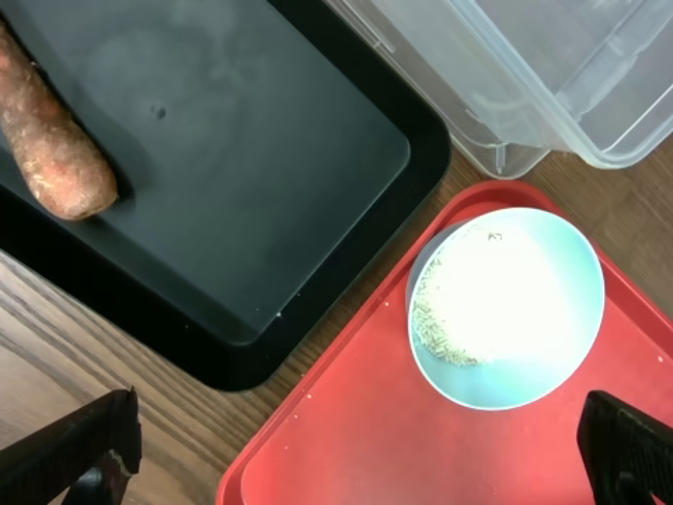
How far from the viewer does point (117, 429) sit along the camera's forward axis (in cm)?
9.0

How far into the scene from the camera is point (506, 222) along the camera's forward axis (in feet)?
0.890

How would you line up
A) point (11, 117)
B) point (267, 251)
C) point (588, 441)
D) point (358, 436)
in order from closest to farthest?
point (588, 441) → point (11, 117) → point (267, 251) → point (358, 436)

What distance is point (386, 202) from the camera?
268 mm

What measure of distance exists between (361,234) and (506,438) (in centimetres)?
19.0

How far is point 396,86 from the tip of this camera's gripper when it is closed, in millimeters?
183

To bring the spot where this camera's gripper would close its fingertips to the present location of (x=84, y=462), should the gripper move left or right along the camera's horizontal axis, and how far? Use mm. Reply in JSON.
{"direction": "left", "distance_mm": 48}

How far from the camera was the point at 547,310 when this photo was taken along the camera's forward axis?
289mm

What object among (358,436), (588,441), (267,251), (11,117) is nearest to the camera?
(588,441)

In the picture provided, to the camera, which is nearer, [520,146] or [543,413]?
[520,146]

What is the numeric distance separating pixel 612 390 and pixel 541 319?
9.8 cm

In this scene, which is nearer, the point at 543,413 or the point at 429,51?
the point at 429,51

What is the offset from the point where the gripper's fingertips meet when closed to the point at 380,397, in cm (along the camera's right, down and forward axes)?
(2.5, 6.3, 20.7)

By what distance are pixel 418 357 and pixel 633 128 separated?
0.159 meters

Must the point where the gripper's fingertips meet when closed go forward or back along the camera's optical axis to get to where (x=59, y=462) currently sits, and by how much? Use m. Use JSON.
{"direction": "back", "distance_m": 0.021}

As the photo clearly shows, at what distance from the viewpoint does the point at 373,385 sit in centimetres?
30.0

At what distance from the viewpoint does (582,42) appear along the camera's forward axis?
0.266m

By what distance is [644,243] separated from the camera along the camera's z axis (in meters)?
0.306

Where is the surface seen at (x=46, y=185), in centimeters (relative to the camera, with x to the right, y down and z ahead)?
(-13.5, -3.1, 21.9)

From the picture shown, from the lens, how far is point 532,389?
0.275 meters

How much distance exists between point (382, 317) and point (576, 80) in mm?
190

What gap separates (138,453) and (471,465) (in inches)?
11.36

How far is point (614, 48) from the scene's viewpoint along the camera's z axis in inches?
10.53

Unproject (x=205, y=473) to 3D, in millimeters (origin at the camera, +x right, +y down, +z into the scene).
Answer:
(-85, 144, 299)

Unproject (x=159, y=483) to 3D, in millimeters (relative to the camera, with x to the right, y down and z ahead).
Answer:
(-113, 148, 296)

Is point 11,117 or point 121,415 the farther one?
point 11,117

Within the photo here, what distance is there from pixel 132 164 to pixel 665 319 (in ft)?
1.173
